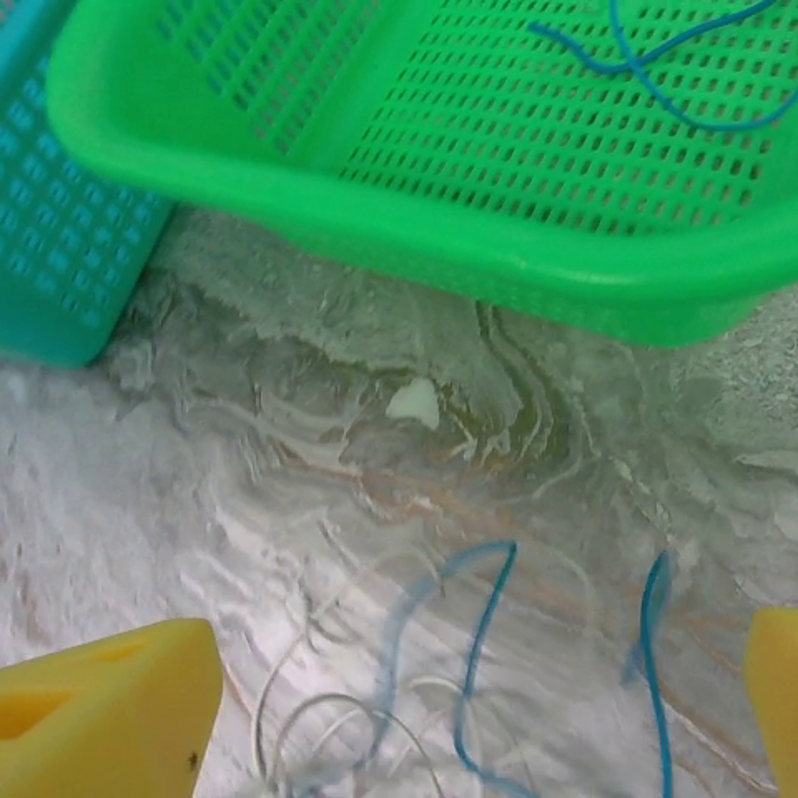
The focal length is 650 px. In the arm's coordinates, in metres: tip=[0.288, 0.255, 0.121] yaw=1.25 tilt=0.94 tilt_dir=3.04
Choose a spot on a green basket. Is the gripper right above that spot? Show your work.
Green basket: pixel (418, 140)
Where the gripper would land: (589, 684)
Error right in the picture ≈ -0.052 m
Error up in the picture ≈ 0.216 m
Picture right, in the arm's axes = (cos(yaw), sin(yaw)) = (cos(1.25), sin(1.25)) = (0.315, 0.949)
Picture up, in the arm's axes = (-sin(yaw), cos(yaw)) = (-0.949, 0.315)
Move = error right × picture right + error up × picture up = -0.052 × (0.315, 0.949) + 0.216 × (-0.949, 0.315) = (-0.221, 0.019) m
New position = tip + move = (0.288, 0.255) + (-0.221, 0.019) = (0.067, 0.274) m
Length of the move = √((-0.221)² + 0.019²) = 0.222 m
Lined up (within 0.02 m)? 0.222 ≥ 0.02, so no
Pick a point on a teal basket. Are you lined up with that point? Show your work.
Teal basket: pixel (45, 241)
Where the gripper would land: (589, 684)
Error right in the picture ≈ -0.178 m
Error up in the picture ≈ 0.153 m
Picture right, in the arm's axes = (cos(yaw), sin(yaw)) = (cos(1.25), sin(1.25)) = (0.315, 0.949)
Picture up, in the arm's axes = (-sin(yaw), cos(yaw)) = (-0.949, 0.315)
Move = error right × picture right + error up × picture up = -0.178 × (0.315, 0.949) + 0.153 × (-0.949, 0.315) = (-0.201, -0.121) m
New position = tip + move = (0.288, 0.255) + (-0.201, -0.121) = (0.087, 0.134) m
Length of the move = √((-0.201)² + (-0.121)²) = 0.235 m
Lined up (within 0.02 m)? 0.235 ≥ 0.02, so no
